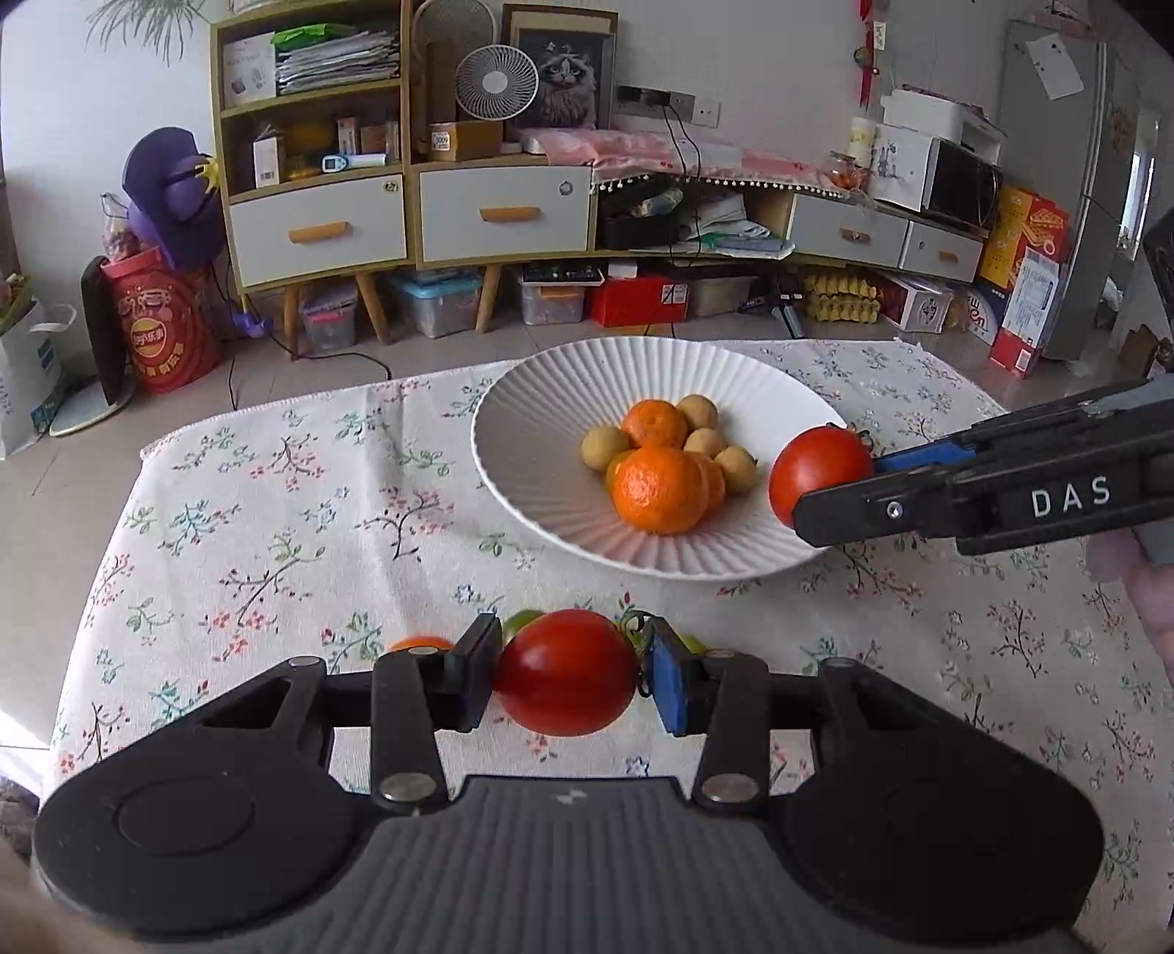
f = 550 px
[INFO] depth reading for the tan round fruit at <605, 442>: 287 millimetres.
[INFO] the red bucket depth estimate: 961 millimetres.
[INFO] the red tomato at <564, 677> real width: 36 millimetres.
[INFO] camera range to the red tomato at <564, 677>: 131 millimetres.
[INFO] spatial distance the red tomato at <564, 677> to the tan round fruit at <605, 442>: 174 millimetres.
